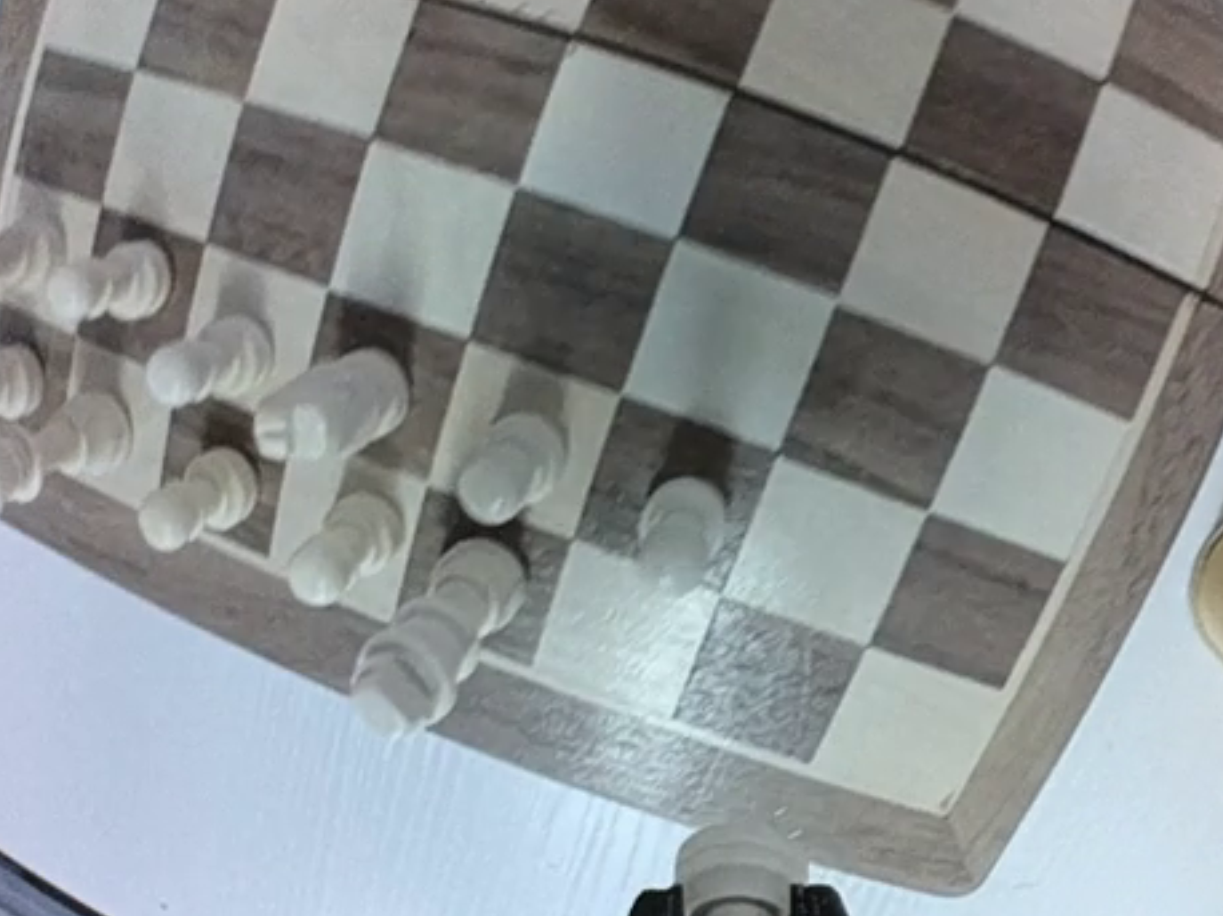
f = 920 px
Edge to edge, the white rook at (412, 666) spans 1.5 centimetres.
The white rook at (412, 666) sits 13.1 centimetres from the camera.
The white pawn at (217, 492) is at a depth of 16.2 centimetres.
